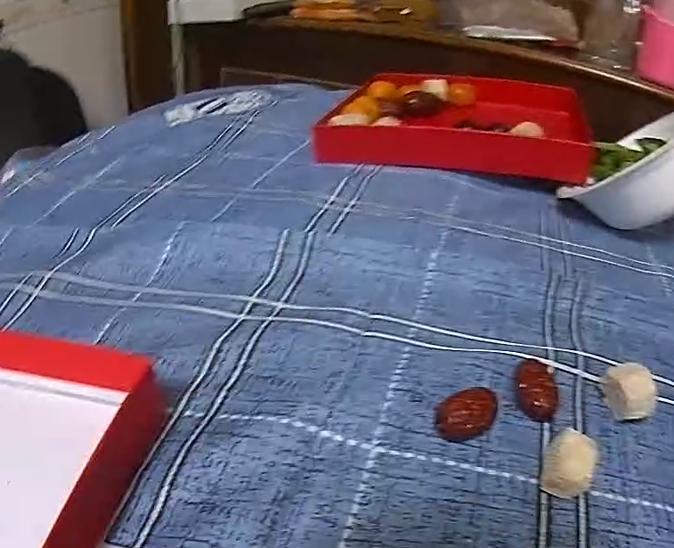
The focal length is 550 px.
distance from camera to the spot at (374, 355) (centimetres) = 25
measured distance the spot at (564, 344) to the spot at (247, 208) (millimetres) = 237
